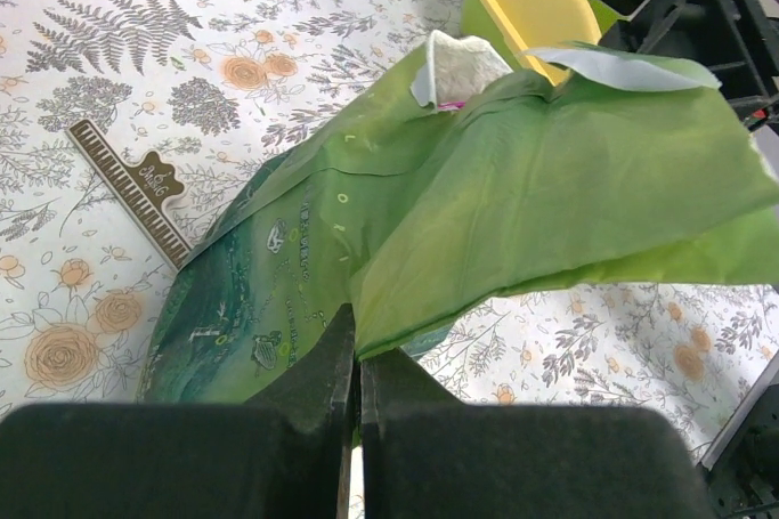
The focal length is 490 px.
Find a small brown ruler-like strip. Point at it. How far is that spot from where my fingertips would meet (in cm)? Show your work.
Where the fingertips would meet: pixel (360, 312), depth ~ 14.9 cm
Small brown ruler-like strip: pixel (134, 187), depth ~ 35.6 cm
Forward = object depth - fingertip depth = 35.6 - 14.9 = 20.7 cm
Right of the fingertips ~ -16.8 cm
Down from the fingertips ~ -6.5 cm
Distance = sqrt(forward**2 + right**2 + down**2) = sqrt(20.7**2 + (-16.8)**2 + (-6.5)**2) = 27.4 cm
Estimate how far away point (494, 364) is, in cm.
41.3
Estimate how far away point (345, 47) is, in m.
0.526
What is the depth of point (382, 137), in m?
0.166
